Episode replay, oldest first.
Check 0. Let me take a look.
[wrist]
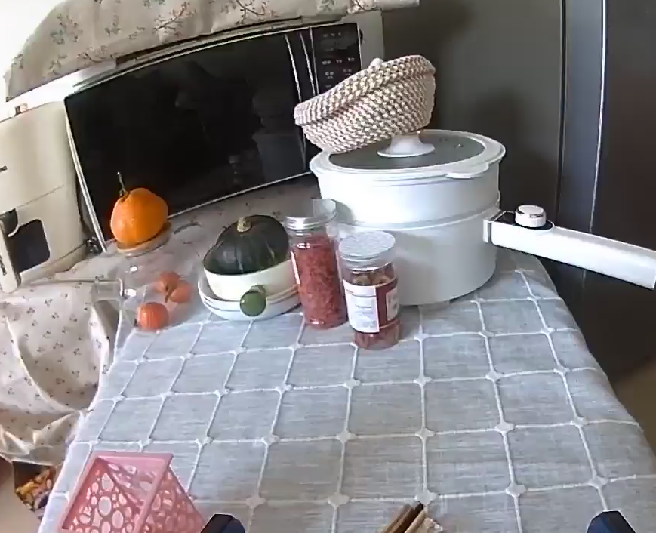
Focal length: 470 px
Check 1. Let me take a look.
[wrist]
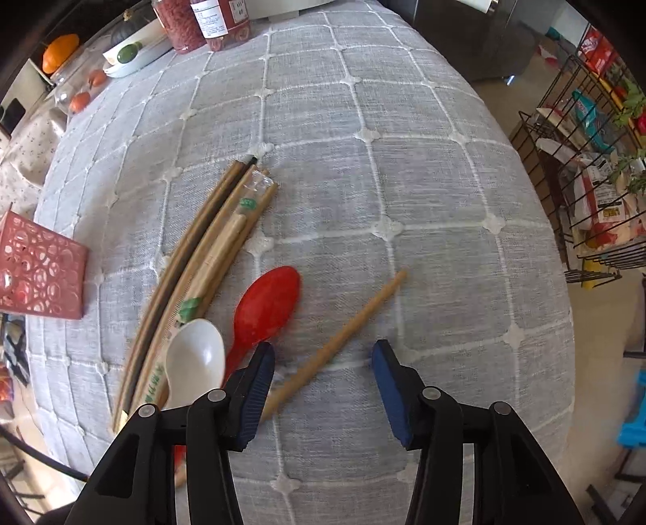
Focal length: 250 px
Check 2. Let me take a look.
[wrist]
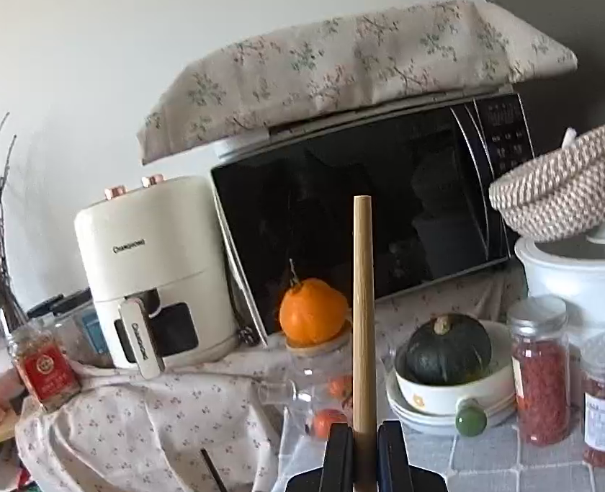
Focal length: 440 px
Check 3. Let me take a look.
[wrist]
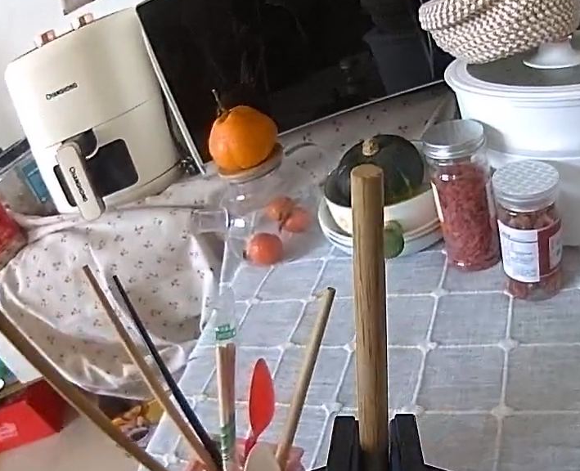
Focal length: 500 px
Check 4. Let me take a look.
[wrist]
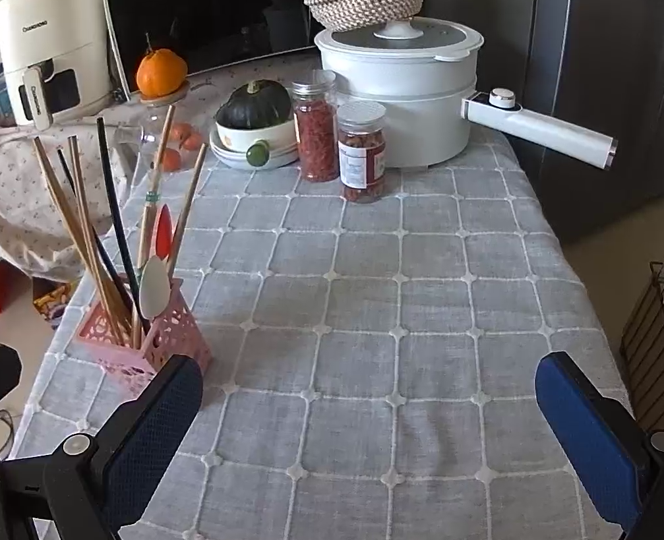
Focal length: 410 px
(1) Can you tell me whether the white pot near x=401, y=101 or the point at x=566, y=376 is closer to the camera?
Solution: the point at x=566, y=376
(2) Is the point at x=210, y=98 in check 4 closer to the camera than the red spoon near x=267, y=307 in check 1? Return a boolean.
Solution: false
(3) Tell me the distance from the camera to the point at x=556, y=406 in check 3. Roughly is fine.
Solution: 33 cm
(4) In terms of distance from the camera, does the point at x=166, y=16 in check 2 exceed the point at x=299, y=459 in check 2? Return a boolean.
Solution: true
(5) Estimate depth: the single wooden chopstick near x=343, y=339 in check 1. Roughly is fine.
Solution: 12 cm
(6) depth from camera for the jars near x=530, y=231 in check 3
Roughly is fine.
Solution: 38 cm
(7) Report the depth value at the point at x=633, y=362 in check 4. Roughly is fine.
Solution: 54 cm
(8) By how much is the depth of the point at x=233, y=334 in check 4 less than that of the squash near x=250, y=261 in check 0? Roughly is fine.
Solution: 20 cm
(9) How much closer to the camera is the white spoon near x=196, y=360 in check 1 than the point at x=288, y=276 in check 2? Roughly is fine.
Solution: 47 cm
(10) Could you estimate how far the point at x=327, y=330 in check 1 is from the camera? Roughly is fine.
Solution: 12 cm
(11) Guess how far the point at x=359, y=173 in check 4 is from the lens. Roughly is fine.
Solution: 48 cm
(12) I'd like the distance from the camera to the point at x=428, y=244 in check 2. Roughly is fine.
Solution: 60 cm
